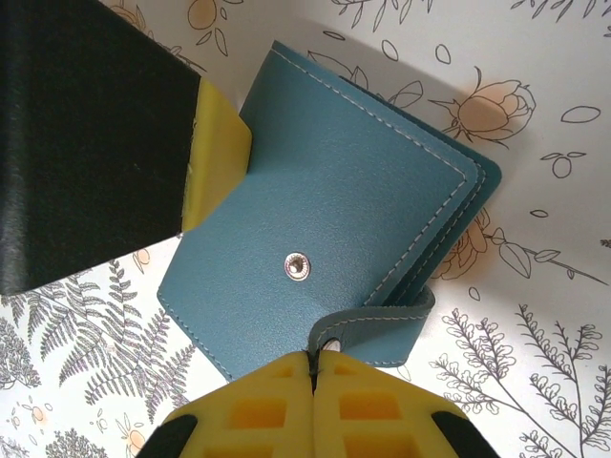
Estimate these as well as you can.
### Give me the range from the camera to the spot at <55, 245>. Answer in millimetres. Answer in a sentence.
The z-distance from the camera to the spot at <55, 245> is 71 millimetres.

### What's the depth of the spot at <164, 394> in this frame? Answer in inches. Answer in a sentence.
From where the picture was taken, the spot at <164, 394> is about 6.9 inches away.

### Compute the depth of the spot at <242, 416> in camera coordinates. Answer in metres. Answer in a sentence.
The camera sees the spot at <242, 416> at a depth of 0.069 metres.

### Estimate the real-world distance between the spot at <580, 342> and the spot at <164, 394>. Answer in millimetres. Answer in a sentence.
The segment joining the spot at <580, 342> and the spot at <164, 394> has a length of 169 millimetres.

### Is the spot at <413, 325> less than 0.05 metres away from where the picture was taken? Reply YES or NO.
NO

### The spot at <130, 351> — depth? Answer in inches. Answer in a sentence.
The spot at <130, 351> lies at roughly 7.1 inches from the camera.

